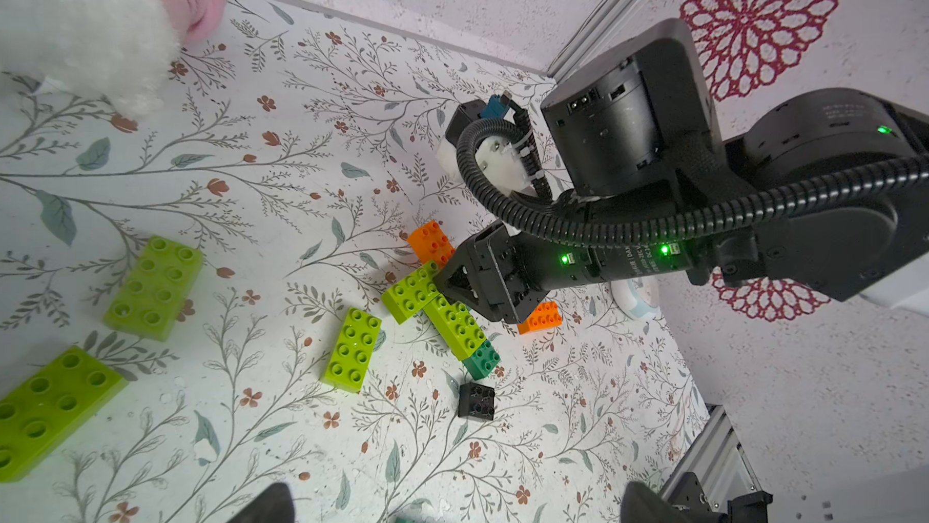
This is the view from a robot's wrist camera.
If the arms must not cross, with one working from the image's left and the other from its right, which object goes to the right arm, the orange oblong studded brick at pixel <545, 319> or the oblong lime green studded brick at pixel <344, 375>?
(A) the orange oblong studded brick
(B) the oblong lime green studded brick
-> (A) the orange oblong studded brick
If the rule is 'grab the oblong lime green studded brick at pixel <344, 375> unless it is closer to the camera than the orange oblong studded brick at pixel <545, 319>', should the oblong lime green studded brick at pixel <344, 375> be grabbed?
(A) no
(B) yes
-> (A) no
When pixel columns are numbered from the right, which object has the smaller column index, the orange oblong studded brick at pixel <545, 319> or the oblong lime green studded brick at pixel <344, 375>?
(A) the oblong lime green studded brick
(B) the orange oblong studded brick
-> (B) the orange oblong studded brick
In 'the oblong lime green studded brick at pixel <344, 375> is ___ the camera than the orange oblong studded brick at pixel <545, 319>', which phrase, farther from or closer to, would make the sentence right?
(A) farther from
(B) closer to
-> (B) closer to
